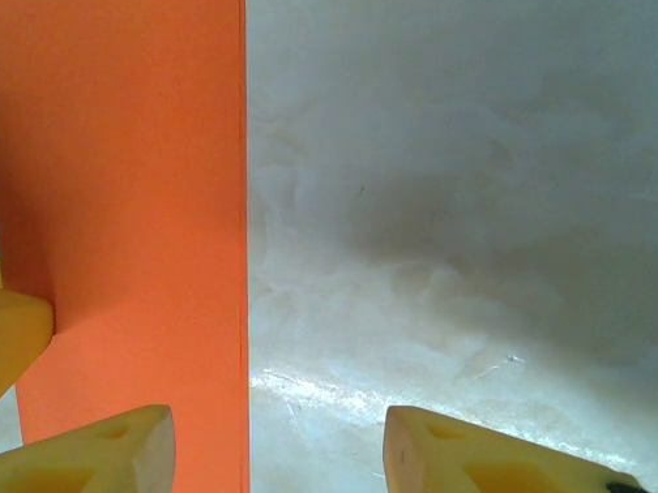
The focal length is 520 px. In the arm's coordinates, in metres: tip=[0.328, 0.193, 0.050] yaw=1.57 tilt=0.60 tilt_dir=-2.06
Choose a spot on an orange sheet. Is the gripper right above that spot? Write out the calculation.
Orange sheet: pixel (115, 81)
Going straight down, the gripper lands at: (364, 354)
Gap right in the image ≈ -0.078 m
Gap up in the image ≈ 0.070 m
Image right, in the arm's axes = (cos(yaw), sin(yaw)) = (cos(1.57), sin(1.57)) = (0.001, 1.000)
Image up, in the arm's axes = (-sin(yaw), cos(yaw)) = (-1.000, 0.001)
Move = gap right × image right + gap up × image up = -0.078 × (0.001, 1.000) + 0.070 × (-1.000, 0.001) = (-0.070, -0.078) m
Target = tip + move = (0.328, 0.193) + (-0.070, -0.078) = (0.258, 0.115) m
Distance to move = √((-0.070)² + (-0.078)²) = 0.105 m
Lined up (within 0.02 m)? 0.105 ≥ 0.02, so no
